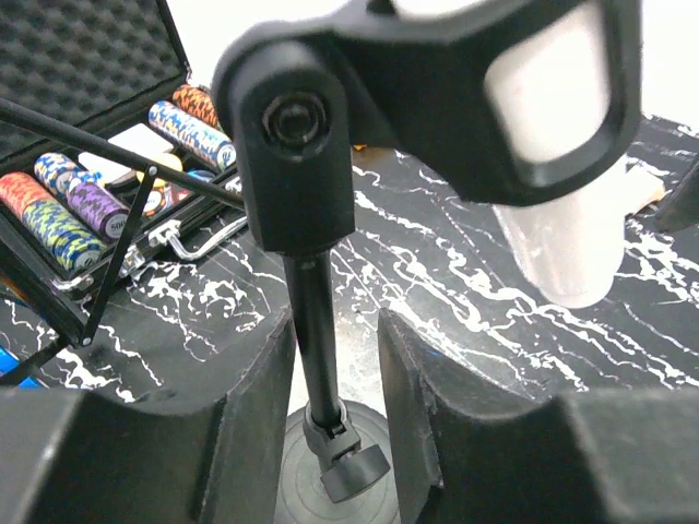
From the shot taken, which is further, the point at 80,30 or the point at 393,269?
the point at 80,30

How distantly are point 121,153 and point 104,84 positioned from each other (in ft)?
0.973

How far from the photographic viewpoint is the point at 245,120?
0.072 m

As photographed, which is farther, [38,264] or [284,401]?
[38,264]

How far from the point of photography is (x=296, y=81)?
0.070m

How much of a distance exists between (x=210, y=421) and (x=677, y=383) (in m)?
0.409

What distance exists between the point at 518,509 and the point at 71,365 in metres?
0.413

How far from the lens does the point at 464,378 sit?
0.085 m

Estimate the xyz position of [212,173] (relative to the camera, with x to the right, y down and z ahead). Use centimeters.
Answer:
(-14.9, -10.7, 49.2)

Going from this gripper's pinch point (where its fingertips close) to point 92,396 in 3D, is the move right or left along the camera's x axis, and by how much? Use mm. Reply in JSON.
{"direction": "left", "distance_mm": 19}

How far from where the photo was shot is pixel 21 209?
43.1 cm

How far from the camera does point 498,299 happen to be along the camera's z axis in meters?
0.393

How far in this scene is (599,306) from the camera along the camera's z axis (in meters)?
0.385

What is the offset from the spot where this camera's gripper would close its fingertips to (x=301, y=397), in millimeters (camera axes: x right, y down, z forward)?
(-30, 87, 192)

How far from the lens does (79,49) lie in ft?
1.608

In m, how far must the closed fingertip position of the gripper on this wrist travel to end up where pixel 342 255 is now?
0.285

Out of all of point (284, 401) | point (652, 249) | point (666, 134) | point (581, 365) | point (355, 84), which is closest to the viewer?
point (355, 84)

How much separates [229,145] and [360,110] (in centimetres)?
44.5

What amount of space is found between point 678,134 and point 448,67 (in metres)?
0.644

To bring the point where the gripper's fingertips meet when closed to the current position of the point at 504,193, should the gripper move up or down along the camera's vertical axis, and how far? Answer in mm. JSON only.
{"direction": "up", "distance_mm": 33}

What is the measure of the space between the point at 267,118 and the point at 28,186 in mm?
498

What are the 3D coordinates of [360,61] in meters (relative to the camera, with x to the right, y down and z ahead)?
(0.003, -0.035, 0.072)

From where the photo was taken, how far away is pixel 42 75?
0.476 metres

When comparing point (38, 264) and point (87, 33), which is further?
point (87, 33)

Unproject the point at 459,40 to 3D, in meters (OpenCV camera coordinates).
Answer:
(0.018, -0.034, 0.063)

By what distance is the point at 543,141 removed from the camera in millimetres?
79

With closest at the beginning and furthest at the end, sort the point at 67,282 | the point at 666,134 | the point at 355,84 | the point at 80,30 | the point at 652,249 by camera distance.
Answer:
the point at 355,84 → the point at 67,282 → the point at 652,249 → the point at 80,30 → the point at 666,134
